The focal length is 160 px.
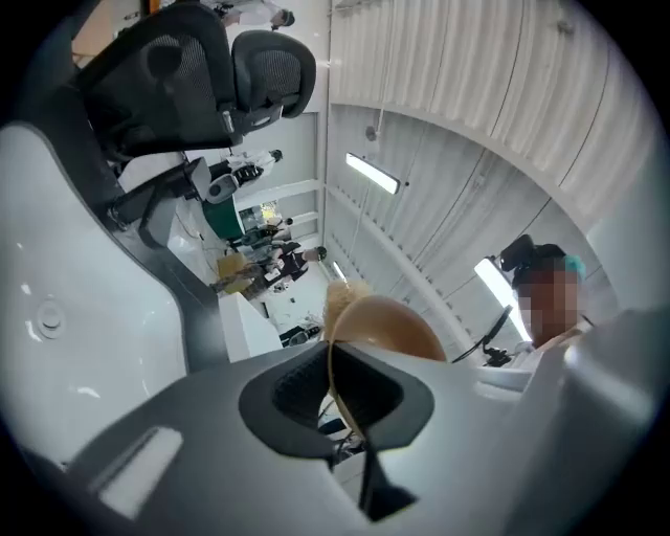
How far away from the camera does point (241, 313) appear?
1.191m

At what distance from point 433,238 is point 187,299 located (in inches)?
93.83

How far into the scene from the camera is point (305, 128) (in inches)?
104.45

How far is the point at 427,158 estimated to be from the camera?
4.900 ft

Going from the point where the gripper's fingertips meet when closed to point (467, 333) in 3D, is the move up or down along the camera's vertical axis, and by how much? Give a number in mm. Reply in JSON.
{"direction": "down", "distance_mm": 939}

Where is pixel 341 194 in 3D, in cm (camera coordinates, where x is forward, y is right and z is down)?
(357.6, 25.6, -166.9)

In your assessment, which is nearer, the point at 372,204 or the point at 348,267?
the point at 372,204

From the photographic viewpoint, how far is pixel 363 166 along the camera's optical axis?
7.035 feet

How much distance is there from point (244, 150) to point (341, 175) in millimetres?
2111

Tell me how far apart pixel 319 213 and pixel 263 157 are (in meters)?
2.638

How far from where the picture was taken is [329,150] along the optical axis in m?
3.033

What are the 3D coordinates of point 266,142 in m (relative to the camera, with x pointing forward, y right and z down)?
(2.539, -1.271, -2.394)

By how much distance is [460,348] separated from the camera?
5.619ft

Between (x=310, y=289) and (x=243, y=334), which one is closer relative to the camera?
(x=243, y=334)

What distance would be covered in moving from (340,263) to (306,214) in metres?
1.877

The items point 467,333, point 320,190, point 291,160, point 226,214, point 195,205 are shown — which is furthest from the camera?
point 320,190

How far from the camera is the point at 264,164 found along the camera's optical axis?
201.5cm

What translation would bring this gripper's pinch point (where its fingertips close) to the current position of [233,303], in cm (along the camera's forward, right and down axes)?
(112.0, -85.1, 28.6)

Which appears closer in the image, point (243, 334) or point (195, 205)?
point (243, 334)

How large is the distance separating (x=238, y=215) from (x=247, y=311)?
2305 millimetres

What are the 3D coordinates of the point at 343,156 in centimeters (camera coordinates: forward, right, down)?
(294.1, 27.1, -226.4)

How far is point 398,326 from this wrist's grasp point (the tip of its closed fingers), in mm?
61

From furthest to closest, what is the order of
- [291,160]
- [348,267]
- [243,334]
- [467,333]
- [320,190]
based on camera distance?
[348,267]
[320,190]
[291,160]
[467,333]
[243,334]

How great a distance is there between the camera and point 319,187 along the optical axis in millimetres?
3930

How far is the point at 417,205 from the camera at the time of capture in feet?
6.380

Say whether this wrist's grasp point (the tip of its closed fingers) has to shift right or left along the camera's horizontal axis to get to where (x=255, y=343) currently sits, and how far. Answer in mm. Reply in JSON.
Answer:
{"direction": "left", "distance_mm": 651}

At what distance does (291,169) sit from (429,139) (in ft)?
9.491
